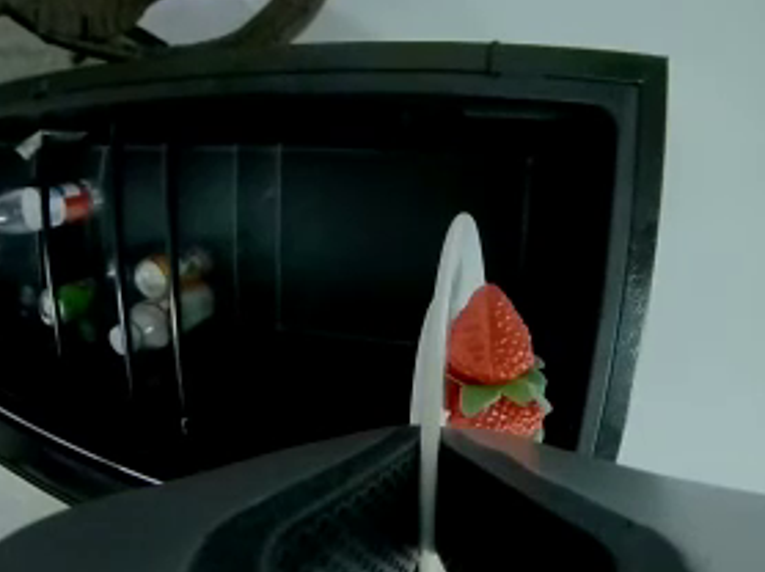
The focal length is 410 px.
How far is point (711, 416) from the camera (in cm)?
75.6
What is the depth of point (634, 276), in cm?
24.9
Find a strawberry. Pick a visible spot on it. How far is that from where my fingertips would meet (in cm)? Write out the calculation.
Where the fingertips would meet: pixel (449, 419), depth ~ 11.0 cm
Strawberry: pixel (488, 336), depth ~ 13.4 cm
Forward = object depth - fingertip depth = 13.4 - 11.0 = 2.4 cm
Right of the fingertips ~ 1.5 cm
Down from the fingertips ~ -1.7 cm
Total distance = sqrt(forward**2 + right**2 + down**2) = sqrt(2.4**2 + 1.5**2 + (-1.7)**2) = 3.3 cm
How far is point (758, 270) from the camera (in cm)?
72.9
